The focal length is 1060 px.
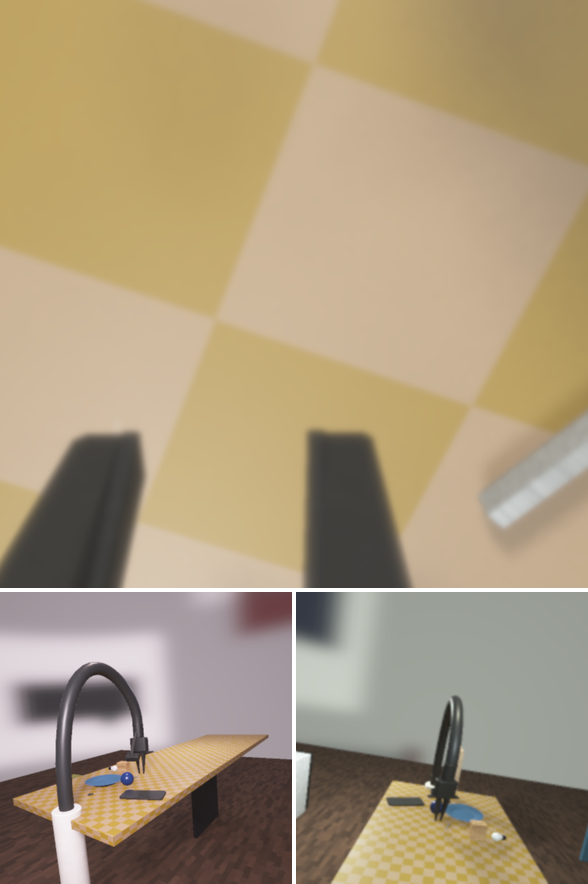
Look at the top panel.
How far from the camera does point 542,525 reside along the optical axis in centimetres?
12.5

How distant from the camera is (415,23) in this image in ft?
0.320

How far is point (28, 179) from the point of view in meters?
0.107

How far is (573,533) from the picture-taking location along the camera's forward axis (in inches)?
4.94

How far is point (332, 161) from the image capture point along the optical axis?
0.104 meters

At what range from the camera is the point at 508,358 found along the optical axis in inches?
4.50

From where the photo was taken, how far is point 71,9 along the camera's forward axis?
98 mm

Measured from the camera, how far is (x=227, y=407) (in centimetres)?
11.9
